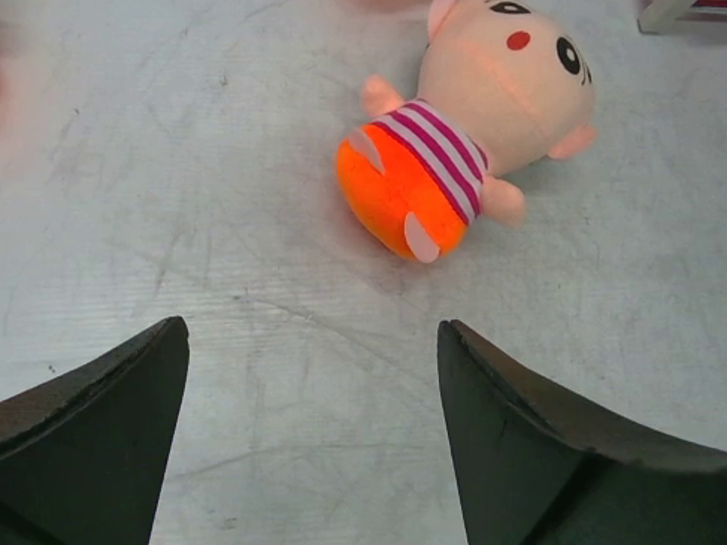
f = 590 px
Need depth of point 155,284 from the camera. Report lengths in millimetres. 351 mm
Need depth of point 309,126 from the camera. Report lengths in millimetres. 389 mm
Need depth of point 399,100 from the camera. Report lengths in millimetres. 342 mm
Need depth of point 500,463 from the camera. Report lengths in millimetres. 95 mm
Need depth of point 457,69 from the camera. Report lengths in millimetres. 326 mm
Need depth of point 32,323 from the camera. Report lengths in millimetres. 333 mm
